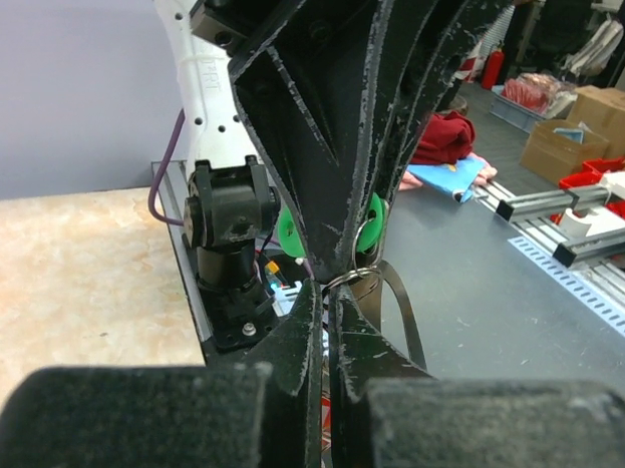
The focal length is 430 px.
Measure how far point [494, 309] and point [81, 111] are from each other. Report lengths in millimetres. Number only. 620
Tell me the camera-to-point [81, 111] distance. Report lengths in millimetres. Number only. 626
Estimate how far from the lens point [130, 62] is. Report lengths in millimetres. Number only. 617
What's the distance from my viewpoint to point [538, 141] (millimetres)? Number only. 2906
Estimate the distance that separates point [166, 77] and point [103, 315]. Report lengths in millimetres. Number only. 370
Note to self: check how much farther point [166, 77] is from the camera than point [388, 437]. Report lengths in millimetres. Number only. 616
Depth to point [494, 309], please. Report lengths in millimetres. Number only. 520
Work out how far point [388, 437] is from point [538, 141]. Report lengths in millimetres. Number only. 3327
